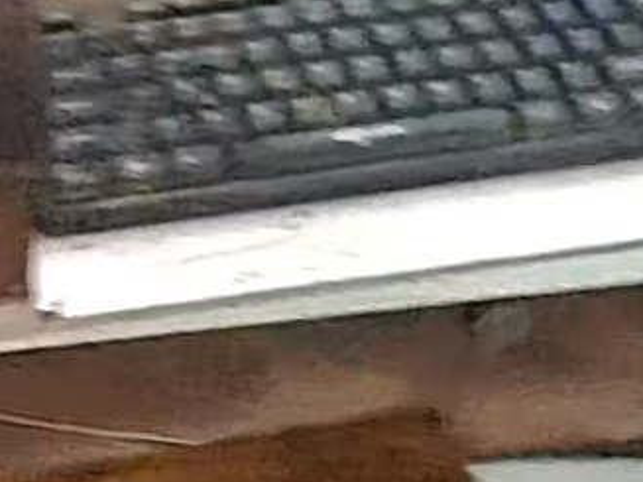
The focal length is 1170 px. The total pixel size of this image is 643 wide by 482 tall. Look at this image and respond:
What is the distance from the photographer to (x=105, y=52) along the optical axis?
50.0 cm

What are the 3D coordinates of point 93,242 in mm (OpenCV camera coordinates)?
(-90, 1, 452)

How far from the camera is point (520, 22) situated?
0.503 m

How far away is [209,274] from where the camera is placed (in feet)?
1.484

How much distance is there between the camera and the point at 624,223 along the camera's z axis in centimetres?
47.3

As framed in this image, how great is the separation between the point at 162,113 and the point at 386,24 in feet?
0.351

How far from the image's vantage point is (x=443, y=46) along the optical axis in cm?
49.9

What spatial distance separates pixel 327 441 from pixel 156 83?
18.5 centimetres

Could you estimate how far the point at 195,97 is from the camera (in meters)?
0.482

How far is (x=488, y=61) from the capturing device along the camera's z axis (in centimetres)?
49.1

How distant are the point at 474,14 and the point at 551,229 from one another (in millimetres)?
103

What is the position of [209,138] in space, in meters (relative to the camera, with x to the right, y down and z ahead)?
(-0.046, -0.041, 0.468)

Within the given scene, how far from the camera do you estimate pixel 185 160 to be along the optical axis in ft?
1.517

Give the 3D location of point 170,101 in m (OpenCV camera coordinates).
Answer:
(-0.063, -0.058, 0.482)

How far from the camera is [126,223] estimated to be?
1.505ft
